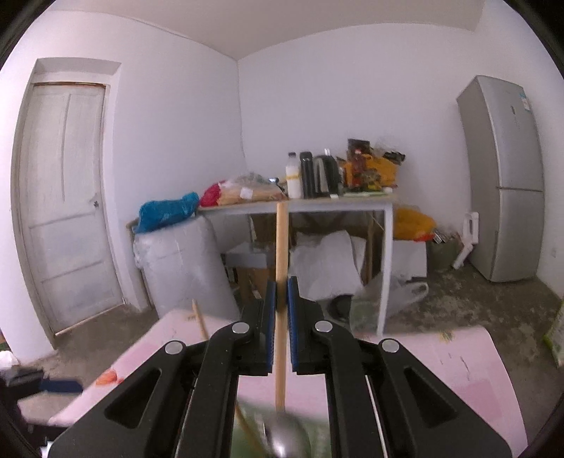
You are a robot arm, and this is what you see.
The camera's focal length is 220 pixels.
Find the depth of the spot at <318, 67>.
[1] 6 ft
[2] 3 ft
1
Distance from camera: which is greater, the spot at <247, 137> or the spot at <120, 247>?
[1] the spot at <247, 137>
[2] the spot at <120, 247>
1
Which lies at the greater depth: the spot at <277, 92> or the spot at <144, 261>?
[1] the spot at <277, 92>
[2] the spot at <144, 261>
1
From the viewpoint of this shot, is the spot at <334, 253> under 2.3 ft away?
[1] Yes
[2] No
2
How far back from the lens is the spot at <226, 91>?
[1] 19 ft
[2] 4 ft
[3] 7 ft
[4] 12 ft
3
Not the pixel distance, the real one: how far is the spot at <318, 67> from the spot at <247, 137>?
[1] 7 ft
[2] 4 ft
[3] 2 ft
2
